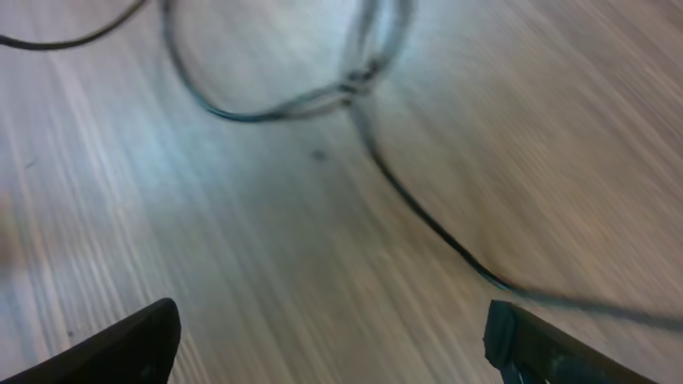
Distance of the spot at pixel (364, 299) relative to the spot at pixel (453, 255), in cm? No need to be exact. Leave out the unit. 5
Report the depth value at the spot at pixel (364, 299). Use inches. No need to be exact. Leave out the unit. 7
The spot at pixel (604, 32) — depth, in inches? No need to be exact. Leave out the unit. 6
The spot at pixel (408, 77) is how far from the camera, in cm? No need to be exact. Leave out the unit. 17
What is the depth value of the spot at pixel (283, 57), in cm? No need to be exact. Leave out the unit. 19
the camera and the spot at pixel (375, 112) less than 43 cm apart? yep
